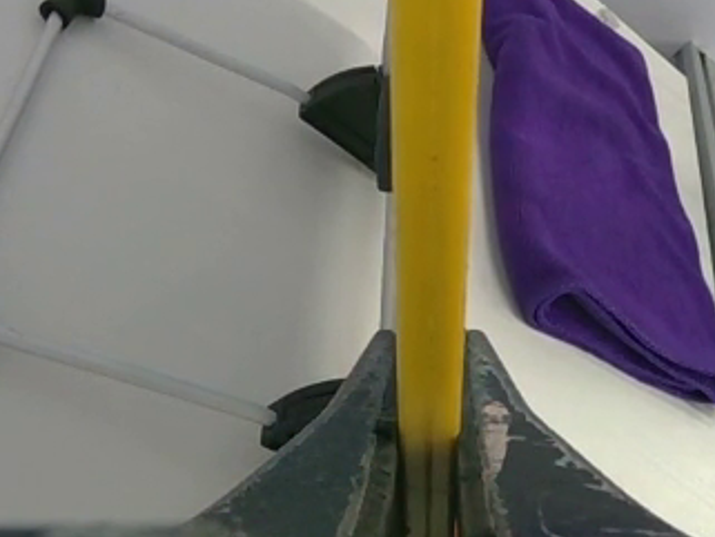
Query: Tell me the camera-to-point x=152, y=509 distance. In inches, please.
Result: 10.2
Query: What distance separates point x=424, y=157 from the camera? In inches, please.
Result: 3.2
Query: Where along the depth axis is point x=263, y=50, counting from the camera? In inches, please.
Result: 16.1
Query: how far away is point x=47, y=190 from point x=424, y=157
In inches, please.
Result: 9.4
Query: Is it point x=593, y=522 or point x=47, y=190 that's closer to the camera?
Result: point x=593, y=522
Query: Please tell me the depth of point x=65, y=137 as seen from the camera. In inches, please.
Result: 12.4
